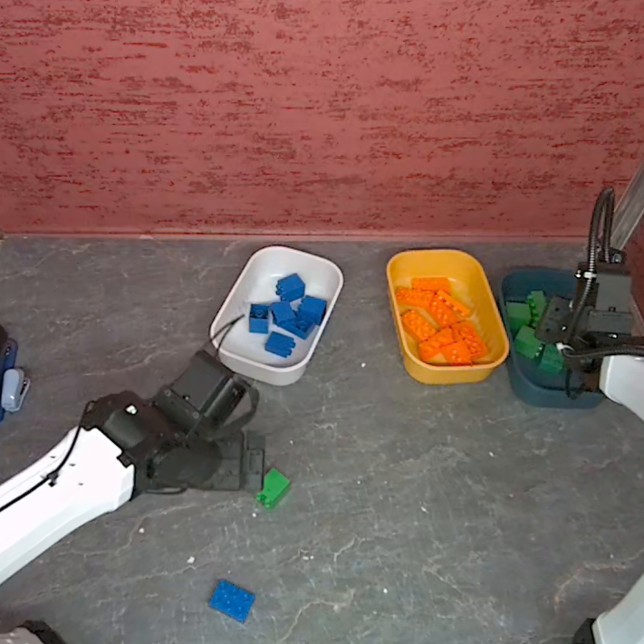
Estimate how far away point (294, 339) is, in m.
1.08
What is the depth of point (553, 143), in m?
1.11
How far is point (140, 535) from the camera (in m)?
0.88
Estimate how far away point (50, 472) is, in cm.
50.6
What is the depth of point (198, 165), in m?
1.14
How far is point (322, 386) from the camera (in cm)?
103.7
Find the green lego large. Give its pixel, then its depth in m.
(272, 485), 0.904 m
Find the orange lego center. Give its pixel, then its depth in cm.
(414, 319), 109.8 cm
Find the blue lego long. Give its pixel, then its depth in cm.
(291, 284), 114.2 cm
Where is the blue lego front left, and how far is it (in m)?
(231, 600), 0.812 m
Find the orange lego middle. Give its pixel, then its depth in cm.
(443, 350), 107.9 cm
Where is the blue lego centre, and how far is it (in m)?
(311, 311), 1.097 m
